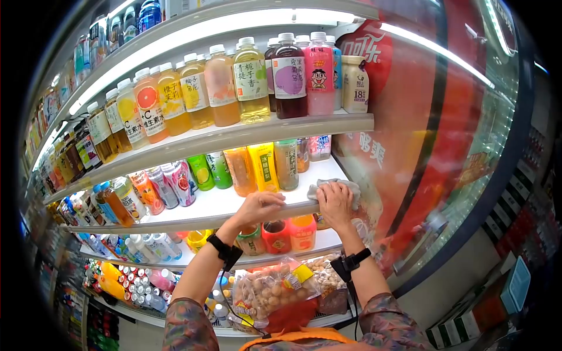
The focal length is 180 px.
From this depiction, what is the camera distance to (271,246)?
601 millimetres

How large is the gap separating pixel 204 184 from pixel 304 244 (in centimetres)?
40.6

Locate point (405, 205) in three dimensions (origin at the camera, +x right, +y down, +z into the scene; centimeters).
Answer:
(24.1, 5.5, 33.3)

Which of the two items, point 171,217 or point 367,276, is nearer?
point 367,276

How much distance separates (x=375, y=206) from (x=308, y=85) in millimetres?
351

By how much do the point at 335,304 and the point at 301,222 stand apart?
15.33 inches

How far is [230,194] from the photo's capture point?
0.599 meters

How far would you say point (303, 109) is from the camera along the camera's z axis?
360 mm

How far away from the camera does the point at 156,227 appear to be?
43.9cm

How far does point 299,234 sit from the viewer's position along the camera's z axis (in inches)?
23.24

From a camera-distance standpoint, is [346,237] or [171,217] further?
[171,217]

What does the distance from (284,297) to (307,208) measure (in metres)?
0.328

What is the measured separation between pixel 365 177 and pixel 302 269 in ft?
1.208

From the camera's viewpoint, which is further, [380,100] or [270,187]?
[270,187]

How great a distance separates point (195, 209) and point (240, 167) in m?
0.199

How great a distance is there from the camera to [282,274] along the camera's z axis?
21.89 inches

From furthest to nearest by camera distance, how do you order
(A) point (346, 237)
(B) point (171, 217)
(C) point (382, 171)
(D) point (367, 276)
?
(C) point (382, 171), (B) point (171, 217), (A) point (346, 237), (D) point (367, 276)

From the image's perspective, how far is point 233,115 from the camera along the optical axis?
0.349m

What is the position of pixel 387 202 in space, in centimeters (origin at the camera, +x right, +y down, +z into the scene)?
(25.6, 6.1, 44.1)

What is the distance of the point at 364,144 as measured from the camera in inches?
18.48

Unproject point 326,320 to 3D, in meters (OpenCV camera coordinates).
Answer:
(0.152, 0.644, 0.625)

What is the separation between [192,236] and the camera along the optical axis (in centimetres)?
54.8

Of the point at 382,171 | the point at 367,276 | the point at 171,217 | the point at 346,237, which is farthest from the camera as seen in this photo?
the point at 382,171
